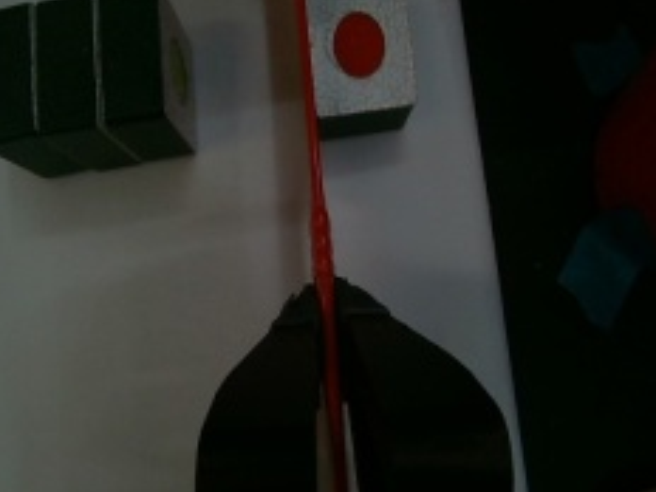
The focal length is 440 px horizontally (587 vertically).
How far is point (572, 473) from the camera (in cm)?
14.2
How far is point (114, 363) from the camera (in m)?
0.153
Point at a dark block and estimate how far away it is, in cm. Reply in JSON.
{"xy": [148, 91], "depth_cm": 13.0}
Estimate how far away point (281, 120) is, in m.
0.157
